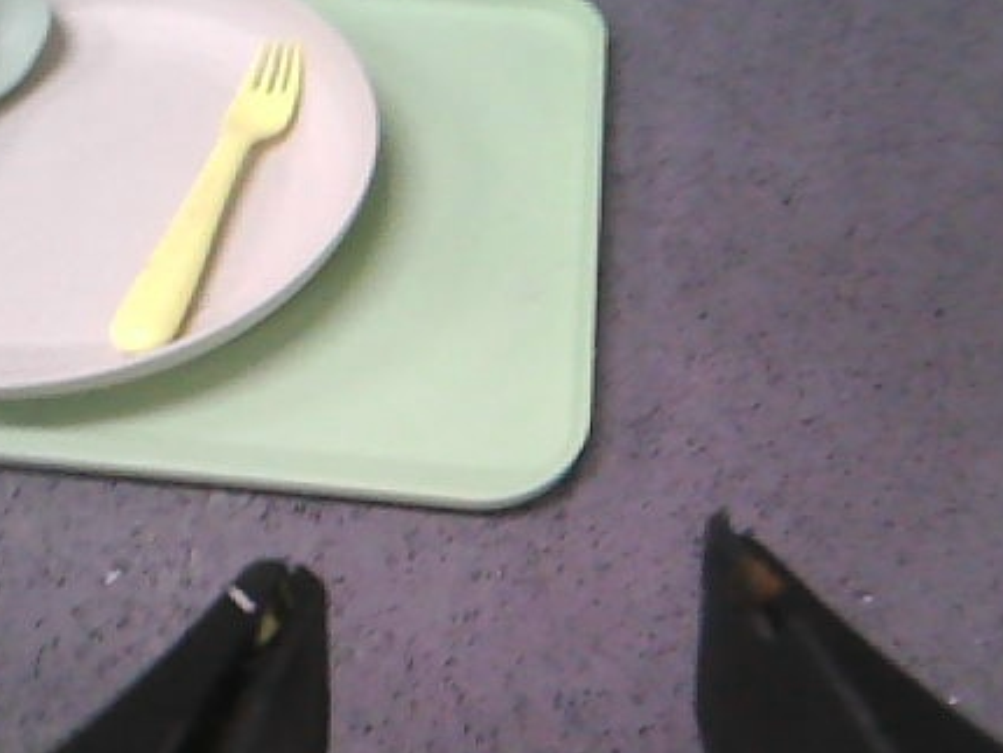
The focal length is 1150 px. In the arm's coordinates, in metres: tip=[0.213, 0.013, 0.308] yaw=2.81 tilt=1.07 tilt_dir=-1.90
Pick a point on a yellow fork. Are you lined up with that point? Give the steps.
Yellow fork: at (211, 203)
Where the gripper would land, going straight down: below the image
Gap right in the image ≈ -0.104 m
Gap up in the image ≈ 0.250 m
Image right, in the arm's axes = (cos(yaw), sin(yaw)) = (cos(2.81), sin(2.81)) = (-0.946, 0.326)
Image up, in the arm's axes = (-sin(yaw), cos(yaw)) = (-0.326, -0.946)
Move = gap right × image right + gap up × image up = -0.104 × (-0.946, 0.326) + 0.250 × (-0.326, -0.946) = (0.017, -0.270) m
New position = tip + move = (0.213, 0.013) + (0.017, -0.270) = (0.230, -0.257) m
Length of the move = √(0.017² + (-0.270)²) = 0.271 m
Lined up (within 0.02 m)? 0.271 ≥ 0.02, so no
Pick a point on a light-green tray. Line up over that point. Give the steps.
Light-green tray: at (470, 325)
Where the gripper would land, going straight down: below the image
Gap right in the image ≈ -0.012 m
Gap up in the image ≈ 0.203 m
Image right, in the arm's axes = (cos(yaw), sin(yaw)) = (cos(2.81), sin(2.81)) = (-0.946, 0.326)
Image up, in the arm's axes = (-sin(yaw), cos(yaw)) = (-0.326, -0.946)
Move = gap right × image right + gap up × image up = -0.012 × (-0.946, 0.326) + 0.203 × (-0.326, -0.946) = (-0.055, -0.196) m
New position = tip + move = (0.213, 0.013) + (-0.055, -0.196) = (0.158, -0.183) m
Length of the move = √((-0.055)² + (-0.196)²) = 0.204 m
Already lined up (within 0.02 m)? 0.204 ≥ 0.02, so no
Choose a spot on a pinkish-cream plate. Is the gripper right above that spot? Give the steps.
Pinkish-cream plate: at (45, 176)
Where the gripper would land, going straight down: below the image
Gap right in the image ≈ -0.169 m
Gap up in the image ≈ 0.271 m
Image right, in the arm's axes = (cos(yaw), sin(yaw)) = (cos(2.81), sin(2.81)) = (-0.946, 0.326)
Image up, in the arm's axes = (-sin(yaw), cos(yaw)) = (-0.326, -0.946)
Move = gap right × image right + gap up × image up = -0.169 × (-0.946, 0.326) + 0.271 × (-0.326, -0.946) = (0.072, -0.311) m
New position = tip + move = (0.213, 0.013) + (0.072, -0.311) = (0.285, -0.298) m
Length of the move = √(0.072² + (-0.311)²) = 0.319 m
Lined up (within 0.02 m)? 0.319 ≥ 0.02, so no
